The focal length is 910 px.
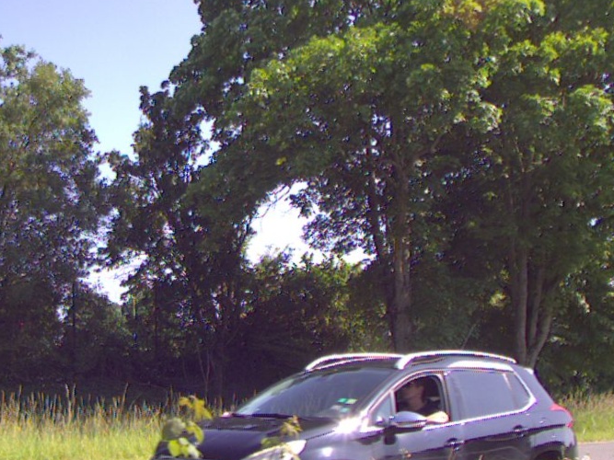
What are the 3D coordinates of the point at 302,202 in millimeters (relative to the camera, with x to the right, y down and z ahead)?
(-188, -636, 23139)

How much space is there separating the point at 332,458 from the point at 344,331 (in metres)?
31.2

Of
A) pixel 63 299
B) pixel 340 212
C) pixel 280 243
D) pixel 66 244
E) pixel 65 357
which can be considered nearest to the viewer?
pixel 66 244

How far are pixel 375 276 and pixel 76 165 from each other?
11.1 m

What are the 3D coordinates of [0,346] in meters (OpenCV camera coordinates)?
(-9.03, 3.22, 25.70)

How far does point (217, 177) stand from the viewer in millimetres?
25587

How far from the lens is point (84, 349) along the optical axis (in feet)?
97.5

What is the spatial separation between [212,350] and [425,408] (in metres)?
25.3

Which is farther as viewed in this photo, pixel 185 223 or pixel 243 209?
pixel 185 223

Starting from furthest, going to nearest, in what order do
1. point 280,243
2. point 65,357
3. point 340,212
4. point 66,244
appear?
point 280,243 → point 340,212 → point 65,357 → point 66,244

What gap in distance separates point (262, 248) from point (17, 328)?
551 inches

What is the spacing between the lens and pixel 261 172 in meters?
22.6

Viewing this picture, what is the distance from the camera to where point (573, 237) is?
88.5 ft

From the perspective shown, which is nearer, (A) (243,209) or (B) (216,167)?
(A) (243,209)

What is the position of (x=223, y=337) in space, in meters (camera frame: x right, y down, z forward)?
(-3.16, 3.86, 34.53)

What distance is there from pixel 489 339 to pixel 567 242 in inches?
144

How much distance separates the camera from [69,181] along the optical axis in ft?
94.1

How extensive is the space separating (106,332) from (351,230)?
9.59 m

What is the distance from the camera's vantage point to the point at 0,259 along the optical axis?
80.5 feet

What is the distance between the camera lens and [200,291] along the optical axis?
30.7 meters

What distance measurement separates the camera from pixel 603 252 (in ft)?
99.6

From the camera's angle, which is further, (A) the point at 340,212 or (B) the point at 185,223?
(A) the point at 340,212

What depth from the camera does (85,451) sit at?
610 inches
